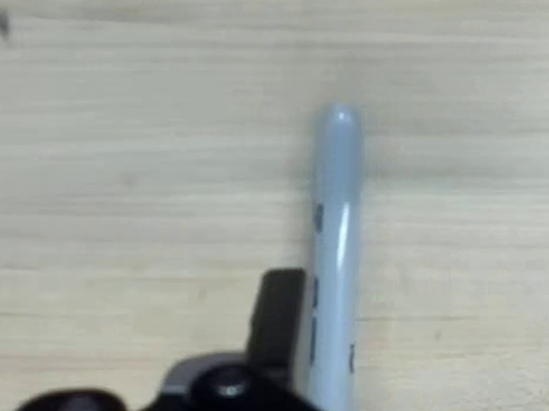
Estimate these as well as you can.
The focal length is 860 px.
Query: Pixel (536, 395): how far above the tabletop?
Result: Its height is 0.0 cm.
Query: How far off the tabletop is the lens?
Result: The camera is at 20.7 cm.
